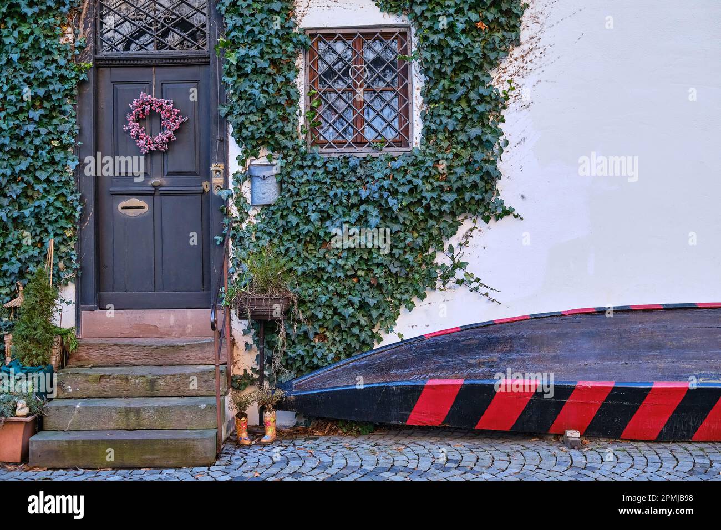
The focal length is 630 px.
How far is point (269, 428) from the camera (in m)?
4.801
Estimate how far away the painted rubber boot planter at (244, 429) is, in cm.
473.8
